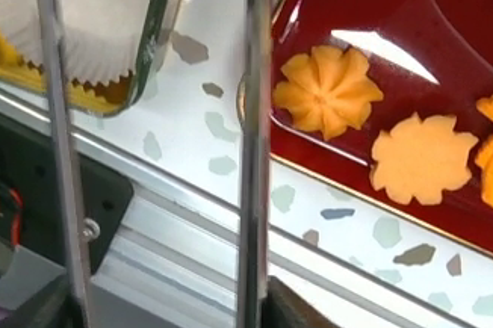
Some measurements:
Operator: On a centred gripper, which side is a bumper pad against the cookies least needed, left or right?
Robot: left
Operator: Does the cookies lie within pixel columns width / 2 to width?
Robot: yes
